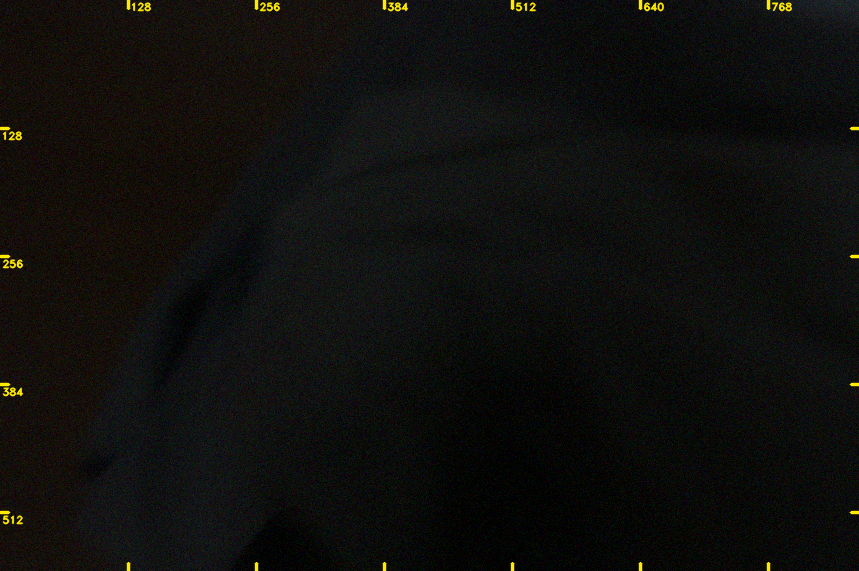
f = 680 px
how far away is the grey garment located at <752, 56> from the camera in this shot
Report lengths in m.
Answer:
Approximately 0.24 meters
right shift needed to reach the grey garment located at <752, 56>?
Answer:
Yes
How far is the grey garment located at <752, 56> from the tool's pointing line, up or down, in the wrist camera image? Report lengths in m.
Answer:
0.03 meters up
